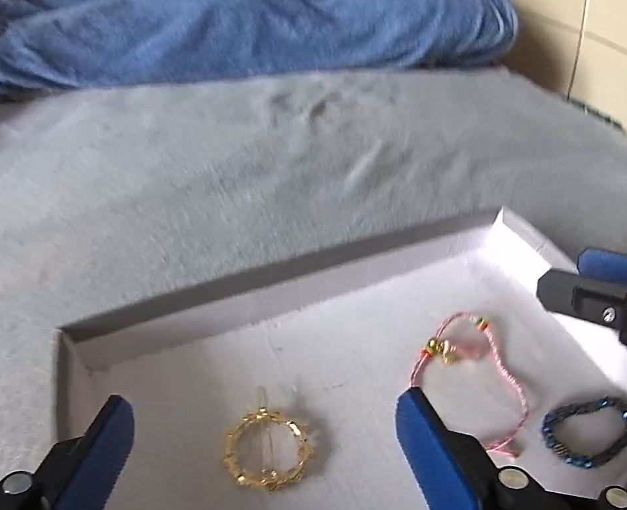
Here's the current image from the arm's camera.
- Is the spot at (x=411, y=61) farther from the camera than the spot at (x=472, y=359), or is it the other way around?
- The spot at (x=411, y=61) is the farther one.
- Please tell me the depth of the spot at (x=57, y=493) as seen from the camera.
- Roughly 5.8 cm.
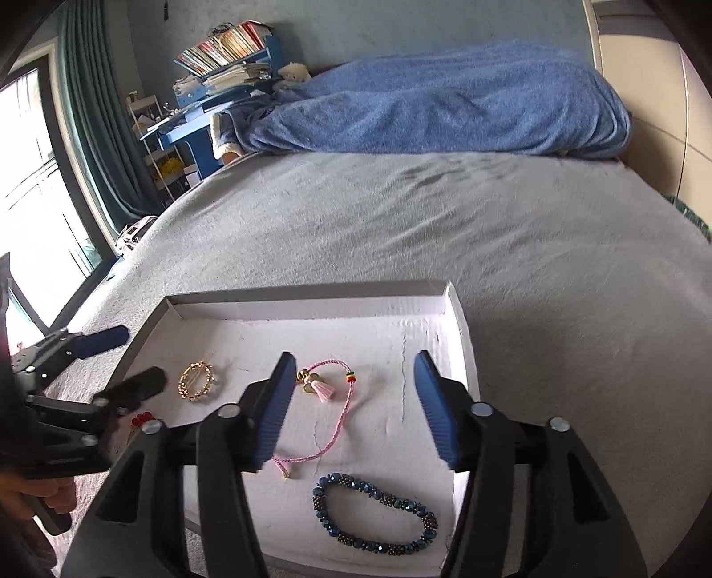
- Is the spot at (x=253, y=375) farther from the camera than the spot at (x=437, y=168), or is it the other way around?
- The spot at (x=437, y=168) is the farther one.
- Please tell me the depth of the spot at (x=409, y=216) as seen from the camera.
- Roughly 35.0 cm.
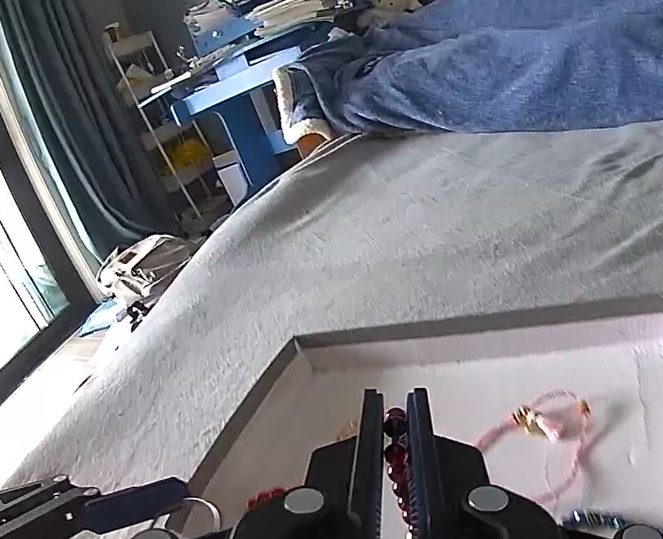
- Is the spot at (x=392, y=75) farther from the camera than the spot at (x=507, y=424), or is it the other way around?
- The spot at (x=392, y=75) is the farther one.
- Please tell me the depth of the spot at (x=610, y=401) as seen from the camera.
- Roughly 24.0 cm.
